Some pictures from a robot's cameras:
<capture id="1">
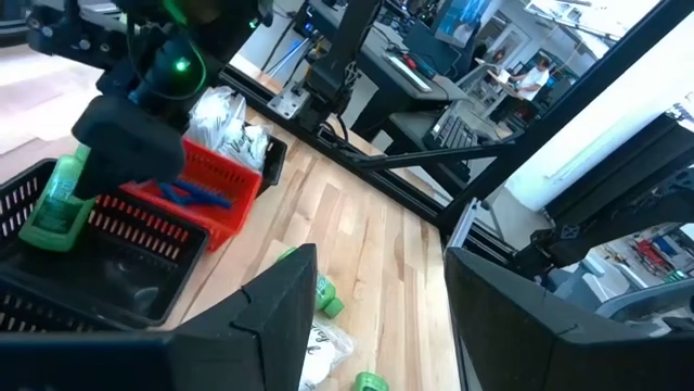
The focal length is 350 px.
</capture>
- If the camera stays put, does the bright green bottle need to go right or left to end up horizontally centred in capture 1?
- Right
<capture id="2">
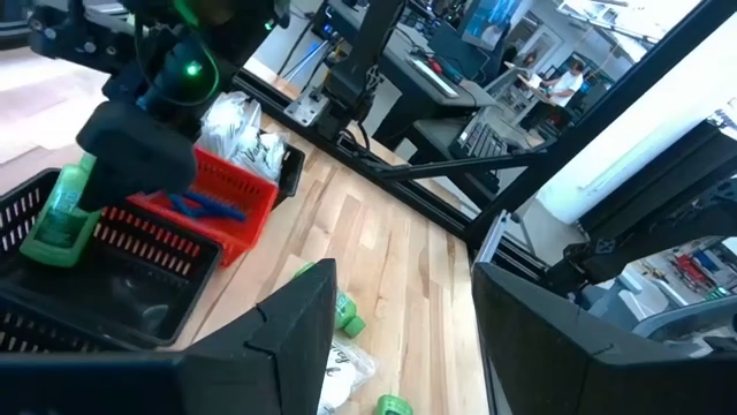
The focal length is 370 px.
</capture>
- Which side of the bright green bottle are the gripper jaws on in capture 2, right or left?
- Right
